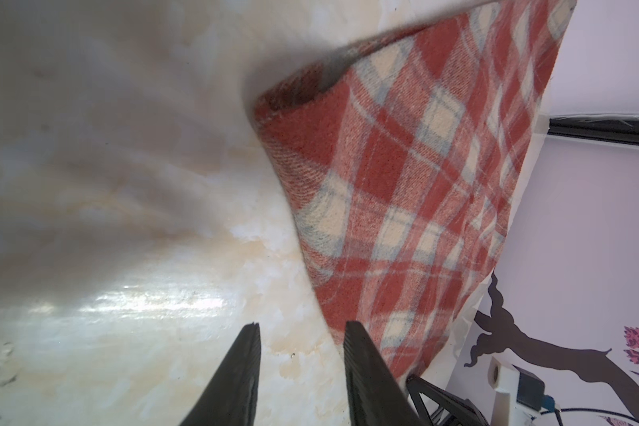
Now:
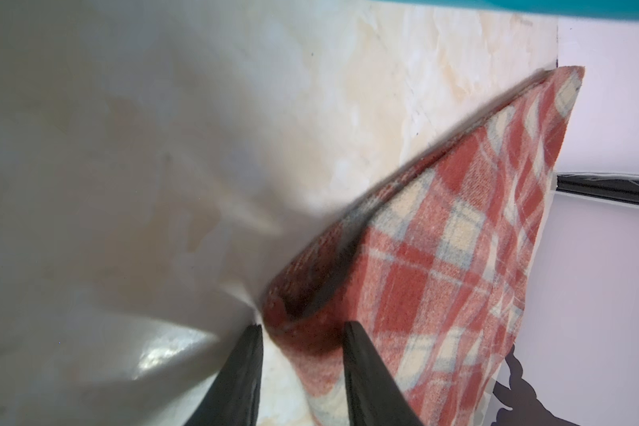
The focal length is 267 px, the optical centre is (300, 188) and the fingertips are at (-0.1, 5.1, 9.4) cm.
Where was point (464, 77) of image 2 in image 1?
out of view
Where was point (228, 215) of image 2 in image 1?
[216, 24]
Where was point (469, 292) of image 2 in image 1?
[448, 187]
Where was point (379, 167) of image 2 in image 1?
[357, 29]
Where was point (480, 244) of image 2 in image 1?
[459, 137]
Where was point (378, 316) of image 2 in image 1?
[359, 172]
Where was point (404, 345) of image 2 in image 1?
[384, 213]
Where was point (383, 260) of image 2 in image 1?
[364, 118]
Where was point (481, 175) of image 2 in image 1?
[462, 66]
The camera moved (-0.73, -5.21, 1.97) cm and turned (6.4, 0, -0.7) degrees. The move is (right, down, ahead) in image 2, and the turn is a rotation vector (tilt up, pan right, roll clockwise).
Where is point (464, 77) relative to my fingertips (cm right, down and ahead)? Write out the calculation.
Match in image 1: out of view, so can't triangulate
Depth: about 17.2 cm
Right of the camera: about 10.6 cm
Down from the camera: about -6.6 cm
Offset = (right, down, depth) - fingertips = (10.6, -6.6, 17.2) - (-0.1, 5.1, 9.4) = (10.7, -11.7, 7.8) cm
Between the fingers? no
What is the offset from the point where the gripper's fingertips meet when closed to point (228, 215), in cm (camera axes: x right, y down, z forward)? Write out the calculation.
Match in image 1: (216, 24)
Lens distortion: small, but non-square pixels can throw off triangulation
Depth: about 8.1 cm
Right of the camera = (x - centre x) * depth / focal length = (228 - 300) * 8.1 / 267 = -2.2 cm
Down from the camera = (y - centre y) * depth / focal length = (215 - 188) * 8.1 / 267 = 0.8 cm
Offset = (right, down, depth) - fingertips = (-2.2, 0.8, 8.1) - (-0.1, 5.1, 9.4) = (-2.1, -4.3, -1.3) cm
Between the fingers? no
